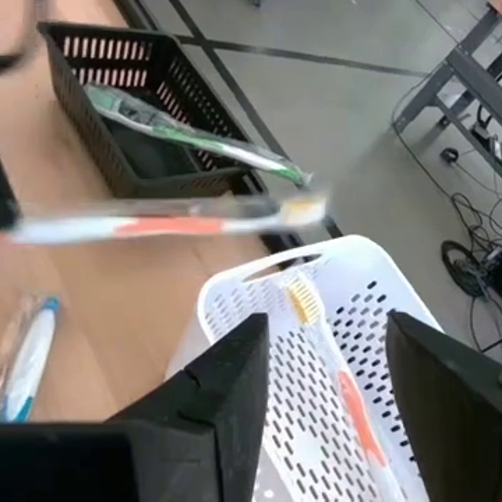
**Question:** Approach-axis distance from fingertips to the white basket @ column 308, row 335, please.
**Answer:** 13.9 centimetres

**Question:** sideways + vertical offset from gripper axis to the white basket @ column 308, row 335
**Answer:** right by 0.4 centimetres, down by 8.4 centimetres

